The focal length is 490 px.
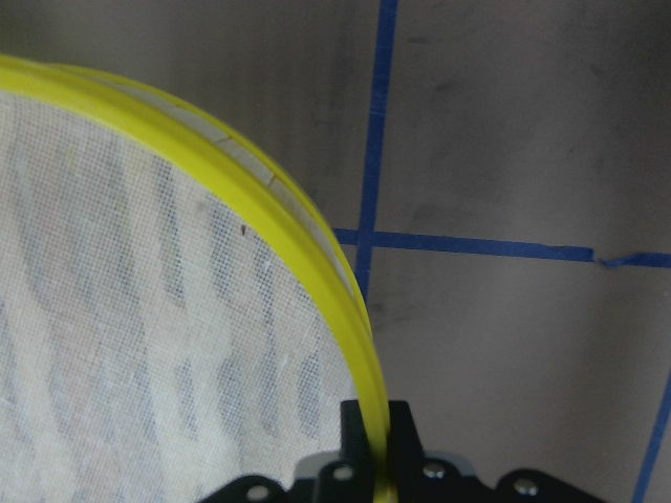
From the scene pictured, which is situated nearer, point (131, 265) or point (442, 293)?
point (131, 265)

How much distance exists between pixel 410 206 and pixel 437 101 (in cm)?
6.4

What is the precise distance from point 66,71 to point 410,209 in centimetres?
22.1

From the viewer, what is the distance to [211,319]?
15.3 centimetres

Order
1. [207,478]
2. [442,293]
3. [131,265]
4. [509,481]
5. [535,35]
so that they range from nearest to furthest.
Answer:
[509,481], [131,265], [207,478], [535,35], [442,293]

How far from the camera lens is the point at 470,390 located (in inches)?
13.46

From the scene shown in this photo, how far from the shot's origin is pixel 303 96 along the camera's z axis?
0.925ft

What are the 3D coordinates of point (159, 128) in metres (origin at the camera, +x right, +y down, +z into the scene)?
(-0.040, -0.028, 0.109)

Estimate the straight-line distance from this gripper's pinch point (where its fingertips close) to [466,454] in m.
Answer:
0.23

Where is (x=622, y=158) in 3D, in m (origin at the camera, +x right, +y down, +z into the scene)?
(0.177, -0.058, 0.303)

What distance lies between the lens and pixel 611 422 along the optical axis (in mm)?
357

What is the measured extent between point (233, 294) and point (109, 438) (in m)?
0.07

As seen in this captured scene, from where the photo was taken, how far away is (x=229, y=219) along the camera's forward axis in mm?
141

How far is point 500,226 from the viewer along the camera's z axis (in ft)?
1.02

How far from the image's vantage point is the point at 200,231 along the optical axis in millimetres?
143

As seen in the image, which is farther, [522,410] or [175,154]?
[522,410]

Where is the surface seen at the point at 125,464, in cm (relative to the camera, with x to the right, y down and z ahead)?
(-7.4, 7.4, 16.9)

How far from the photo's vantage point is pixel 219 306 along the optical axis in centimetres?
15.1

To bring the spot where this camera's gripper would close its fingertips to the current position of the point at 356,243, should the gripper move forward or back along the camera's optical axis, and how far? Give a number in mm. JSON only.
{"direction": "forward", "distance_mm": 148}

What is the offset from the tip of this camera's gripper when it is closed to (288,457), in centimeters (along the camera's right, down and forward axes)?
(-2.8, 1.2, 0.5)

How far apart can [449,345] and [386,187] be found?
118 mm

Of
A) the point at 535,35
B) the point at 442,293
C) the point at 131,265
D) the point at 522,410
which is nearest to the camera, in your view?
the point at 131,265

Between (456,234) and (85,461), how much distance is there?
232 mm

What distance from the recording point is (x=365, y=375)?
127mm

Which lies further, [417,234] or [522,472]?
[417,234]

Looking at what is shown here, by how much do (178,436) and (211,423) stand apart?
0.01 m

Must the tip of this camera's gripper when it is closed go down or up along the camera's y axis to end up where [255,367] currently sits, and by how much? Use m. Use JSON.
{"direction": "up", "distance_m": 0.021}
